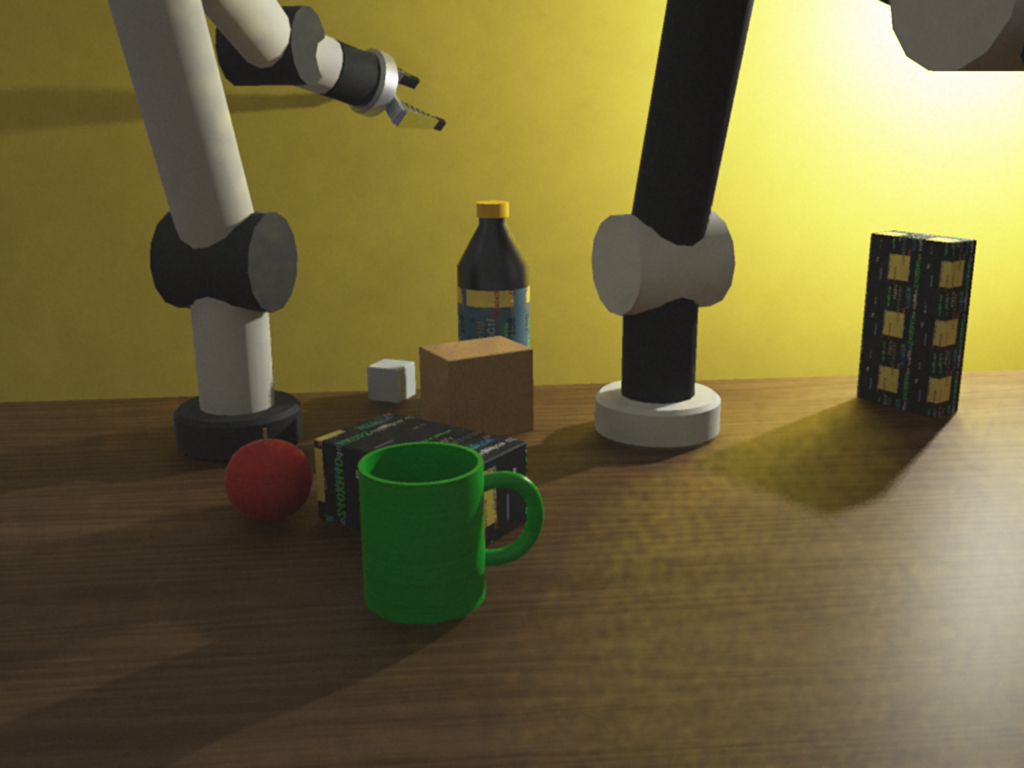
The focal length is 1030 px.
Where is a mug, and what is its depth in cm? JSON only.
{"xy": [432, 530], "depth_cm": 56.8}
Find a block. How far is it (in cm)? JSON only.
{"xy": [391, 380], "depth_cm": 99.5}
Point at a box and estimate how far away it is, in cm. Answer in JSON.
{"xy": [915, 321], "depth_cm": 94.0}
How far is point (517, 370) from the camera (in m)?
0.89
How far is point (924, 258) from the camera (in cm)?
92.3
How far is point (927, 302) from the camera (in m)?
0.93
